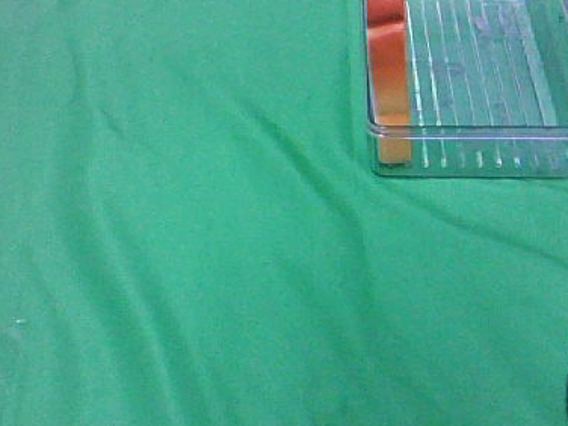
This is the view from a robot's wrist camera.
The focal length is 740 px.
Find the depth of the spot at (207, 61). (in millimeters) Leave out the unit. 521
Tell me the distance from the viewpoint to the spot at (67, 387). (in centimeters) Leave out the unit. 38.3
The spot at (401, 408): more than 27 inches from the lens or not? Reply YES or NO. NO
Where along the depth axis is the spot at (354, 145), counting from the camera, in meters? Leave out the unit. 0.472
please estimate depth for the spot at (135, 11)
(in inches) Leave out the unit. 21.9
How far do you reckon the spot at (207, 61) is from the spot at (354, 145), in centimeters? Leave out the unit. 12.8
